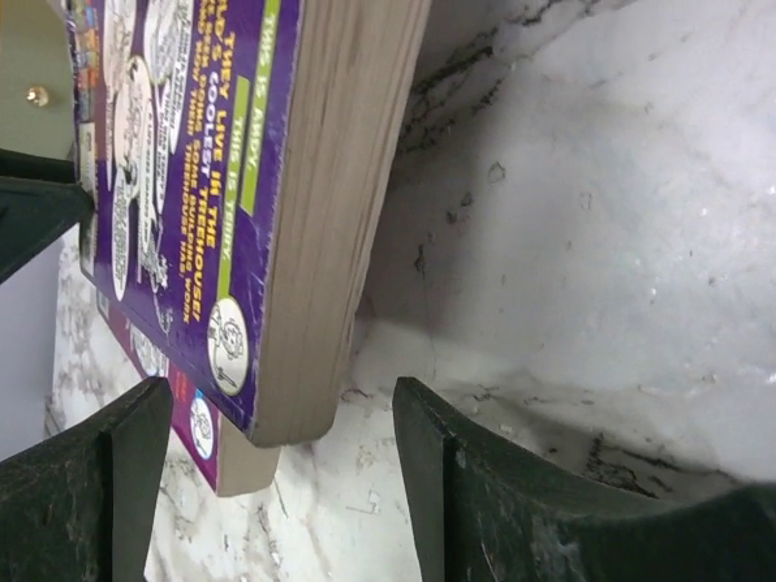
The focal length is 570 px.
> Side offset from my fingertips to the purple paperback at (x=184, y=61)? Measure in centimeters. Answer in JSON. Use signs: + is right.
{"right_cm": -2.5}
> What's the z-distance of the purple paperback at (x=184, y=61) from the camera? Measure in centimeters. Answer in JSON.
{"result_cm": 14.9}
